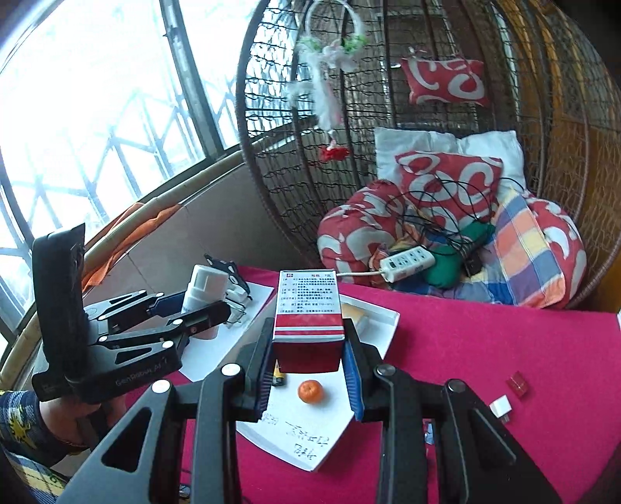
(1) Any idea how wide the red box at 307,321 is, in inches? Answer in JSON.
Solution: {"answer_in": 1.2}
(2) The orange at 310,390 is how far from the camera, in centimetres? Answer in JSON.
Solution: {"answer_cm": 33.2}
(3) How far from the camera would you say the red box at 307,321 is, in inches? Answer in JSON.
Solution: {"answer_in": 4.1}
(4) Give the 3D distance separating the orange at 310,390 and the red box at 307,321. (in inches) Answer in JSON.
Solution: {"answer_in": 11.3}
